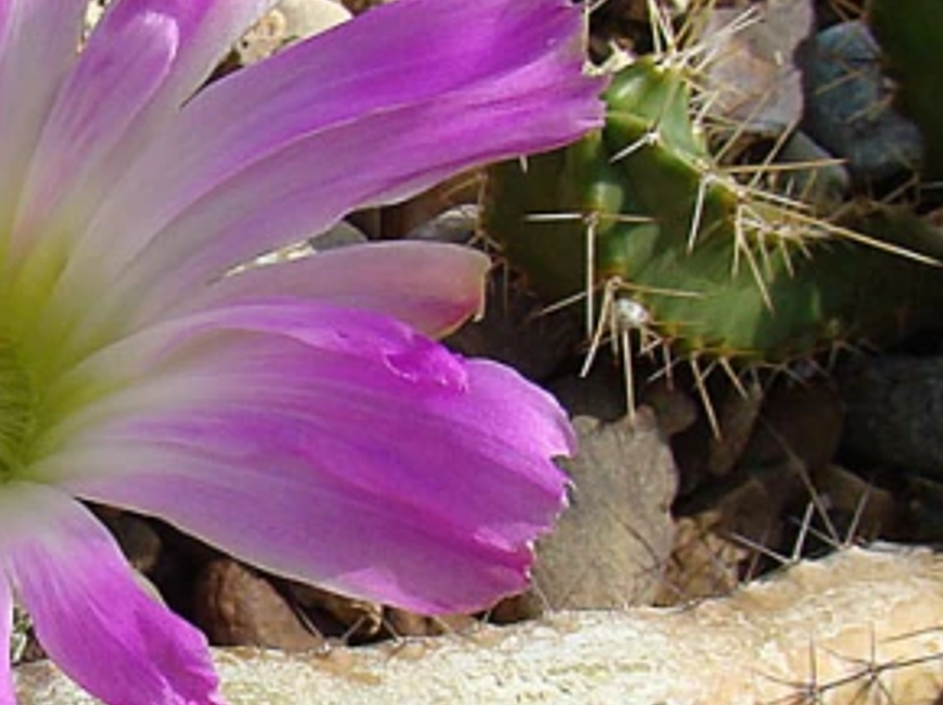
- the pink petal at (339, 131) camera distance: 0.210 m.
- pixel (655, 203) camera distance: 0.253 m.
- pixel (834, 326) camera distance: 0.270 m.
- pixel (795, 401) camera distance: 0.279 m.
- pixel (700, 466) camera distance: 0.278 m.
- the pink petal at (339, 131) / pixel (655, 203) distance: 0.052 m.
